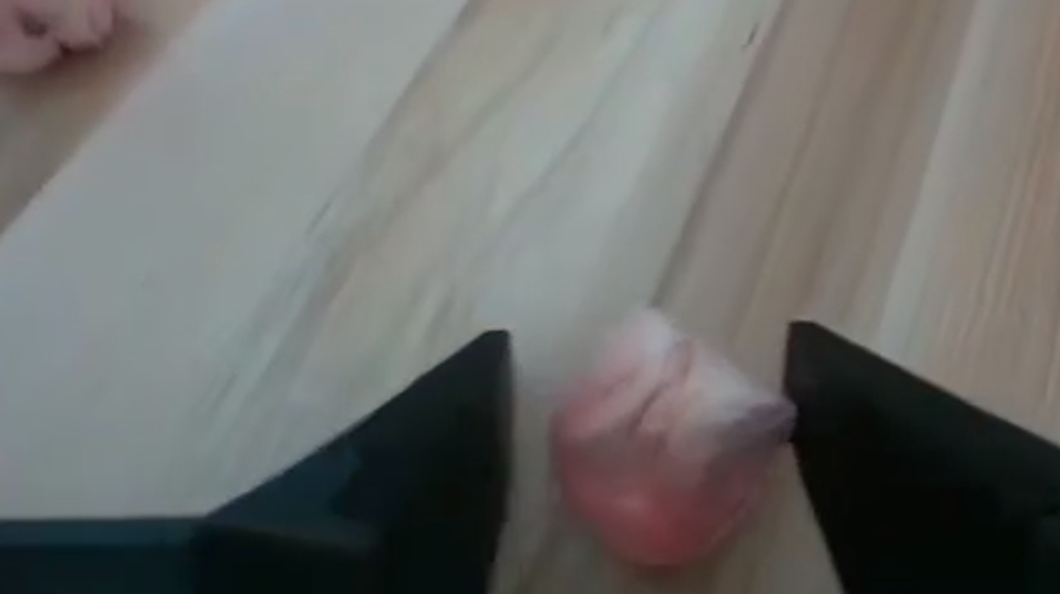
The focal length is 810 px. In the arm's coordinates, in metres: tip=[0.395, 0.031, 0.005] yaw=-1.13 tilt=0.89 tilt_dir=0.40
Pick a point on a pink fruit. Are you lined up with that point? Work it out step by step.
Pink fruit: at (653, 436)
Spot straight below the gripper: (645, 362)
Gap right in the image ~ -0.001 m
Gap up in the image ~ -0.014 m
Image right, in the arm's axes = (cos(yaw), sin(yaw)) = (cos(-1.13), sin(-1.13)) = (0.427, -0.904)
Image up, in the arm's axes = (-sin(yaw), cos(yaw)) = (0.904, 0.427)
Move = gap right * image right + gap up * image up = -0.001 * (0.427, -0.904) + (-0.014) * (0.904, 0.427) = (-0.013, -0.005) m
Goal = tip + move = (0.395, 0.031) + (-0.013, -0.005) = (0.382, 0.026) m
Distance to move = sqrt((-0.013)**2 + (-0.005)**2) = 0.014 m
Lined up (within 0.02 m)? 0.014 < 0.02, so yes
